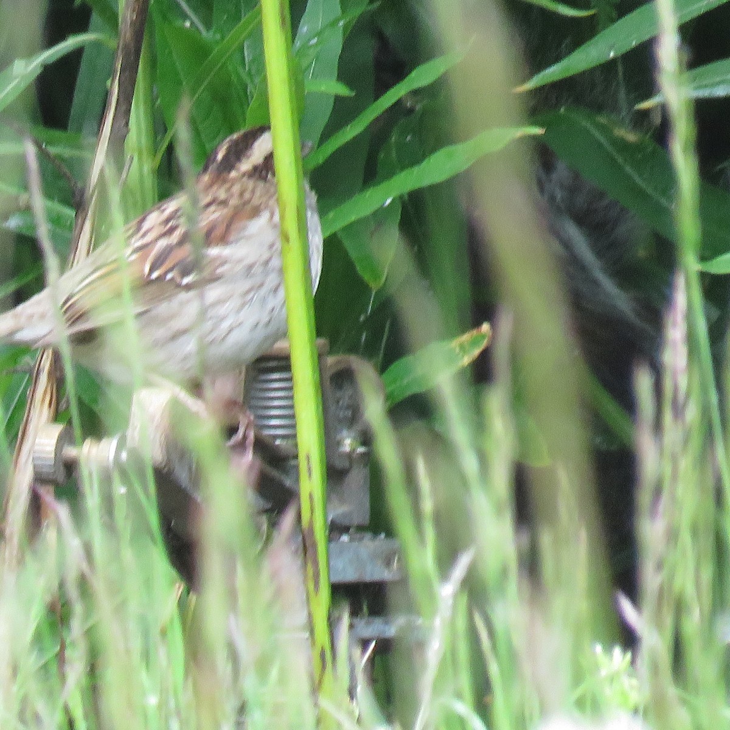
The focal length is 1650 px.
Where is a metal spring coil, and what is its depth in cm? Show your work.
Position in the image: (271, 398)
Edges: (263, 356), (281, 443)
Span in pixels = sqrt((281 - 263)**2 + (443 - 356)**2) = 89 px
True span ~ 3.0 cm
Distance = focal length * true span / span in pixels = 1650 * 3.0 / 89 = 55.6 cm
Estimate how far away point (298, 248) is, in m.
0.34
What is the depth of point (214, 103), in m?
0.59
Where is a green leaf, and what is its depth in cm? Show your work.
Position in the image: (423, 175)
Edges: (322, 225), (536, 127)
Span in pixels = sqrt((536 - 322)**2 + (225 - 127)**2) = 235 px
True span ~ 7.7 cm
Distance = focal length * true span / span in pixels = 1650 * 7.7 / 235 = 54.1 cm
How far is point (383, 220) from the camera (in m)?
0.58
